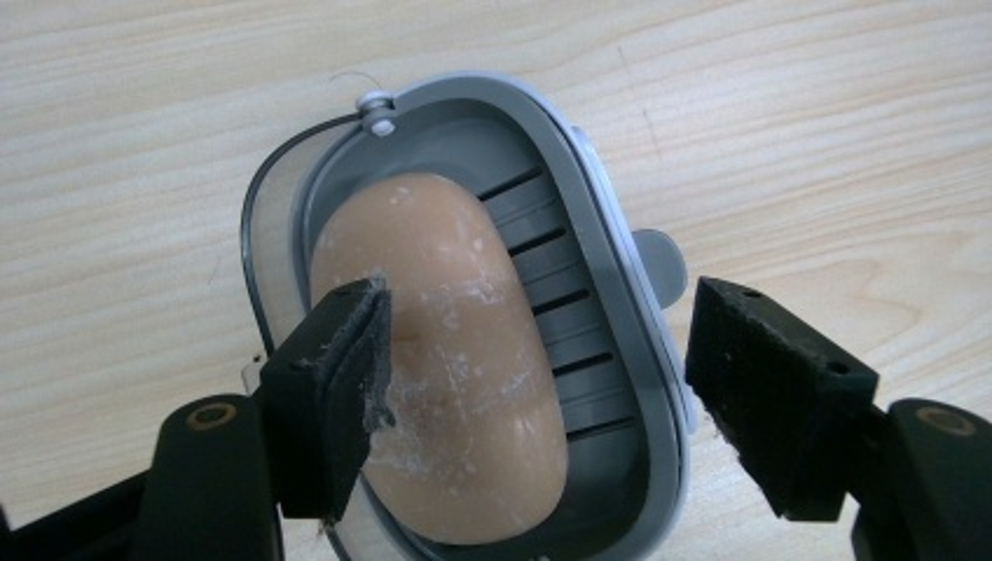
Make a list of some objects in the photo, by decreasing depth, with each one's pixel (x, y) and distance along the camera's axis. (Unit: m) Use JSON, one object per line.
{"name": "gray plastic soap dish", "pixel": [597, 291], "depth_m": 0.112}
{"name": "brown soap bar", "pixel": [473, 452], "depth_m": 0.110}

